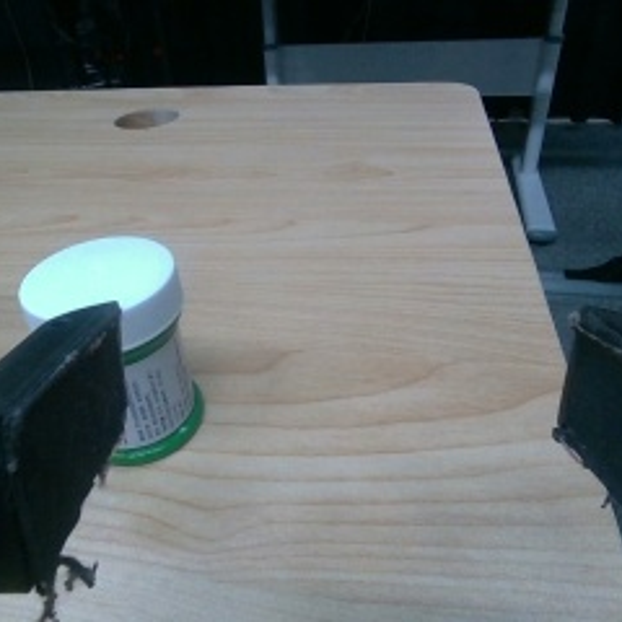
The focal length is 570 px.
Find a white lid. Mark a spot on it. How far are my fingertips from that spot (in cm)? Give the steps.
Where the fingertips would meet: at (331, 343), depth: about 11.2 cm
White lid: at (110, 268), depth: about 15.2 cm
Ahead = object depth - fingertip depth = 15.2 - 11.2 = 4.0 cm
Right of the fingertips: about -5.7 cm
Down from the fingertips: about -1.8 cm
Distance = sqrt(ahead^2 + right^2 + down^2) = sqrt(4.0^2 + (-5.7)^2 + (-1.8)^2) = 7.2 cm
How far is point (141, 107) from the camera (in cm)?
45.9
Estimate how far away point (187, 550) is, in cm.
14.1
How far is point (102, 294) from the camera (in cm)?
14.3
